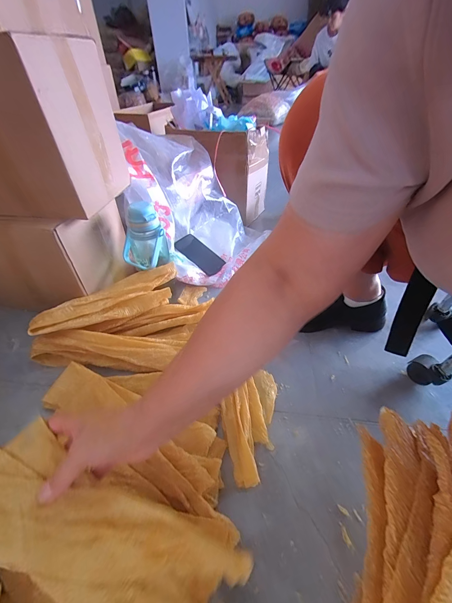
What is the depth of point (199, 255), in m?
0.803
